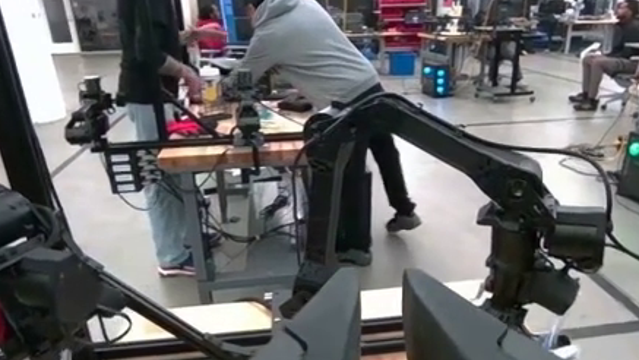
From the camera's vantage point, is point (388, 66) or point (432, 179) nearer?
point (432, 179)

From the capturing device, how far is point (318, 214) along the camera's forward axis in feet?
2.317

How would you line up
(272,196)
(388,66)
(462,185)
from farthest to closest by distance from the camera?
(388,66) > (462,185) > (272,196)

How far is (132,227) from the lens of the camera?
309.5cm

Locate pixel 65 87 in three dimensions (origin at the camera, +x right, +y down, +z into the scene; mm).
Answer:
(-2657, -964, 5148)

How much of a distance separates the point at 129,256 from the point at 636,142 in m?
3.438

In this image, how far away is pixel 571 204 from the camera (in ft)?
10.634

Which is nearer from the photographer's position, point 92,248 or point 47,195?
point 47,195

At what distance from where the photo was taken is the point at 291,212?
2946 millimetres

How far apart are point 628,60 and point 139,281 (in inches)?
189.52

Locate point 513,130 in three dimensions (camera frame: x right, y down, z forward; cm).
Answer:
(197.6, -49.6, 477.2)

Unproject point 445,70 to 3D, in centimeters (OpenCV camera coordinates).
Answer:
(164.6, -141.8, 623.1)

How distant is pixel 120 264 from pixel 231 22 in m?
1.725

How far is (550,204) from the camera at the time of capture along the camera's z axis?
1.855 ft

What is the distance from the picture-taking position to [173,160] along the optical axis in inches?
74.76

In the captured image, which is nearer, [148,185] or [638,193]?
[148,185]

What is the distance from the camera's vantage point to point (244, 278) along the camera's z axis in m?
2.237

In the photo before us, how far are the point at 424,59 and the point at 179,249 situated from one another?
4801 mm

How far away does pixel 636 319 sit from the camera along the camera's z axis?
2.095m

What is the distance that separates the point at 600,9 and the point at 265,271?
5066 mm

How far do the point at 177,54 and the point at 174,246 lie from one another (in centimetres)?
89.2

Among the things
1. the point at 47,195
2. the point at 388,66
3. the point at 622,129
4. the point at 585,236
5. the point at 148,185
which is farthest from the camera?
the point at 388,66

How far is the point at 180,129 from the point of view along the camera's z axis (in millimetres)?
2164
